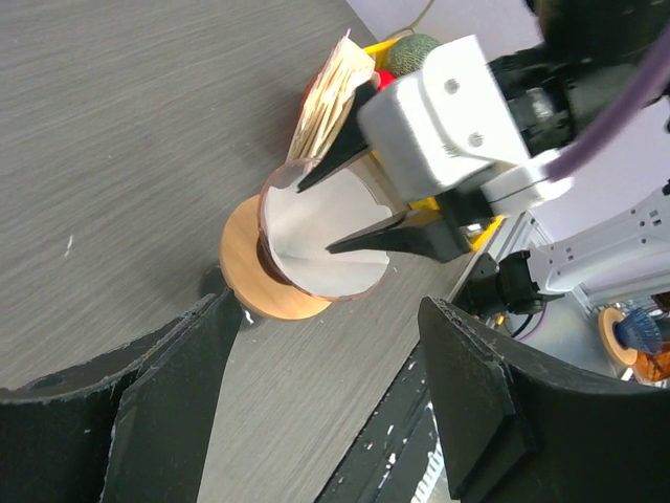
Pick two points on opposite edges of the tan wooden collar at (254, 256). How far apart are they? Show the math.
Physical span: about 10.4 cm
Edges: (227, 219), (299, 318)
Span in pixels = sqrt((299 - 227)^2 + (318 - 219)^2) = 122 px
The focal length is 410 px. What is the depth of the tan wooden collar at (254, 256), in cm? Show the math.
Depth = focal length * physical span / span in pixels = 410 * 10.4 / 122 = 35.0 cm
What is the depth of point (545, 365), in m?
0.083
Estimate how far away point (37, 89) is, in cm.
43.8
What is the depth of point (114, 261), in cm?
42.3
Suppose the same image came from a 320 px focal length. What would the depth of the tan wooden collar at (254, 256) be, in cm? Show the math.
Depth = focal length * physical span / span in pixels = 320 * 10.4 / 122 = 27.3 cm
